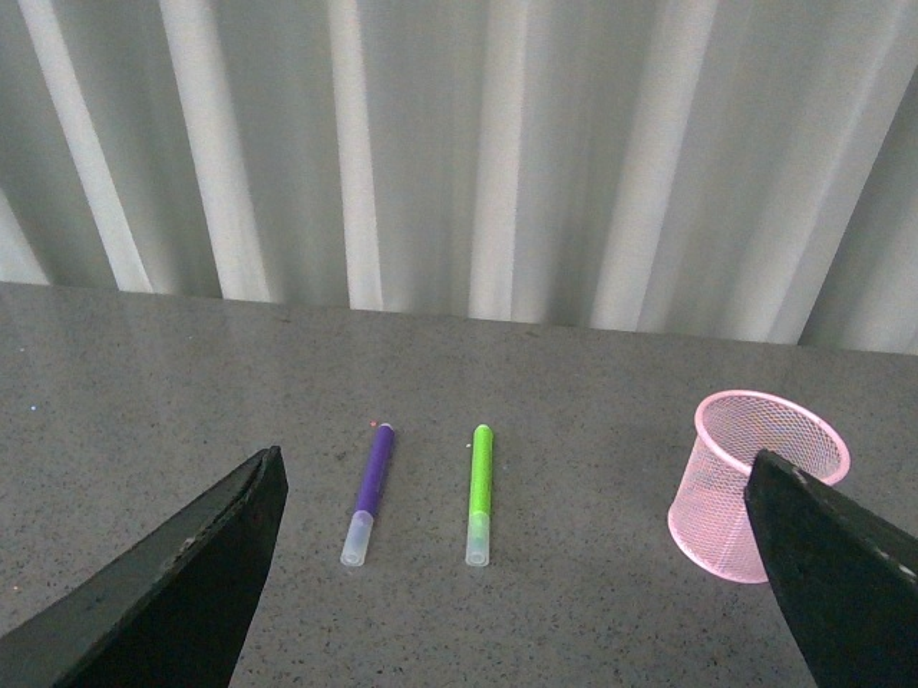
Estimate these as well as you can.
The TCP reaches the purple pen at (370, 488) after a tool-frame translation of 75 millimeters left, 232 millimeters down and 242 millimeters forward.
